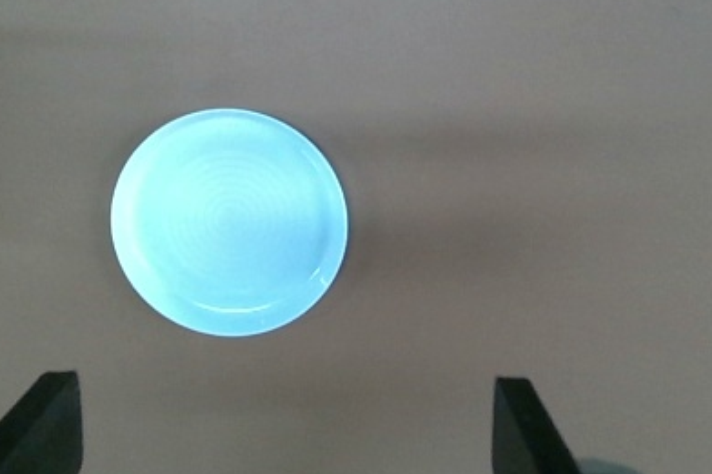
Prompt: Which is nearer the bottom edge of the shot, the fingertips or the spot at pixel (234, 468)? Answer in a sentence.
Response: The spot at pixel (234, 468) is closer to the bottom edge than the fingertips.

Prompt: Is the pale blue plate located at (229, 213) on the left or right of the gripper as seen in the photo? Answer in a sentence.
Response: The pale blue plate located at (229, 213) is positioned to the gripper's left.

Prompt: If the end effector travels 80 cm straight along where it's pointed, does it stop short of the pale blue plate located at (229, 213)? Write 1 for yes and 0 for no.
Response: 0

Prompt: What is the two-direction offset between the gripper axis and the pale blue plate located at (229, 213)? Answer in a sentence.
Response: Move the gripper 7.4 cm to the left and 4.6 cm down.

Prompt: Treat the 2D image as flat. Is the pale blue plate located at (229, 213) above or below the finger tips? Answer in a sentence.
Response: In the 2D image, the pale blue plate located at (229, 213) is above the finger tips.

